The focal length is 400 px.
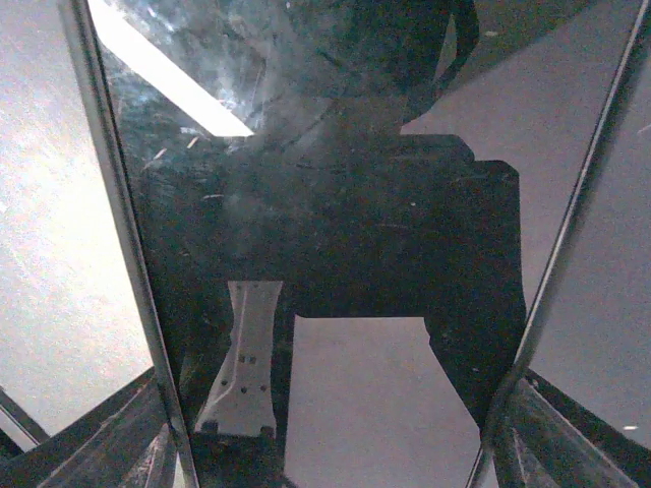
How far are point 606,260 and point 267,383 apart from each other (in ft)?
0.583

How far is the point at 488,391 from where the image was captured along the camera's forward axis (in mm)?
93

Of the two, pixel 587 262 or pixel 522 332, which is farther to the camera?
pixel 587 262

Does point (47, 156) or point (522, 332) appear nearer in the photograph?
point (522, 332)

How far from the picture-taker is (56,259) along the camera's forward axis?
187 millimetres

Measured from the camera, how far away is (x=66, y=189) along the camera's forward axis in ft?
0.596

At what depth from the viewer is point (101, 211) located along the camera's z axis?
0.601 feet

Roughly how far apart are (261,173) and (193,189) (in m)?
0.013

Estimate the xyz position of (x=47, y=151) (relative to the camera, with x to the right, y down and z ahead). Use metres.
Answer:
(-0.125, -0.043, 0.179)

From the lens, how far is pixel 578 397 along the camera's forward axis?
0.196 m

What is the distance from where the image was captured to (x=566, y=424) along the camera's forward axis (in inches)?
2.48

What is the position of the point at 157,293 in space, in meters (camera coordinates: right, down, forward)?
(-0.032, 0.009, 0.078)

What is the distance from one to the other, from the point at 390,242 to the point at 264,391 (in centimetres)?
4.5

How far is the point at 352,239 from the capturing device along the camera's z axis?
0.256 feet

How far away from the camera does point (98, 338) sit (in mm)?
192

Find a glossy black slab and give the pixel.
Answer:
(336,204)
